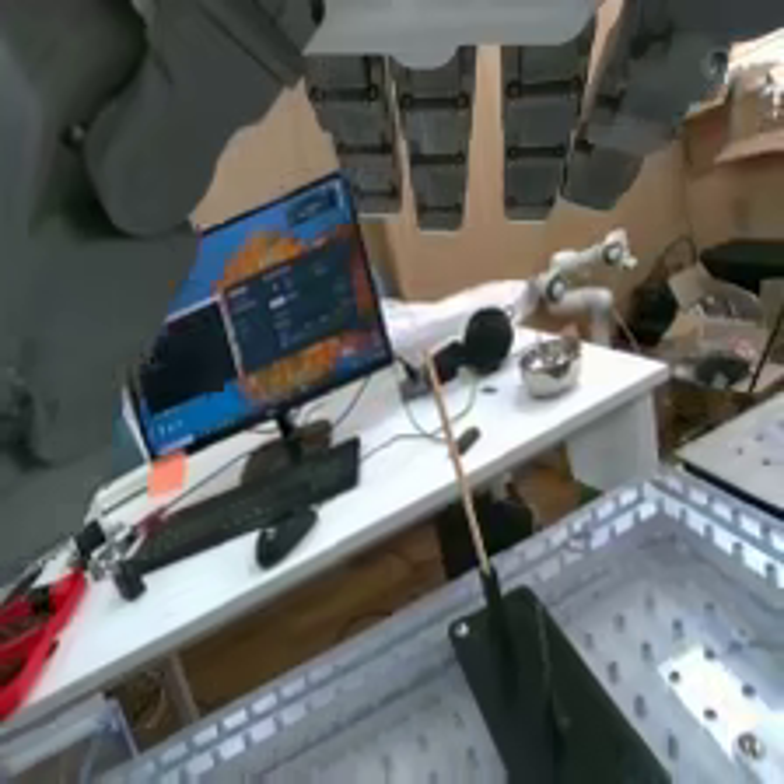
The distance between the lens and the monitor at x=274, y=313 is 1007 millimeters.
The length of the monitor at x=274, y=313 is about 505 millimeters.
